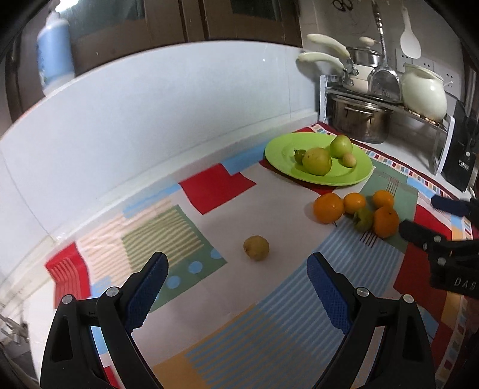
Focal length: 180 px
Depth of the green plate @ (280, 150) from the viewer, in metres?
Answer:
0.361
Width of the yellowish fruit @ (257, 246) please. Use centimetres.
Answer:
2.9
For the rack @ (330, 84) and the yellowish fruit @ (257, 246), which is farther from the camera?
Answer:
rack
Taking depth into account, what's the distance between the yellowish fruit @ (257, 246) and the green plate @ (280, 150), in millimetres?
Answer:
241
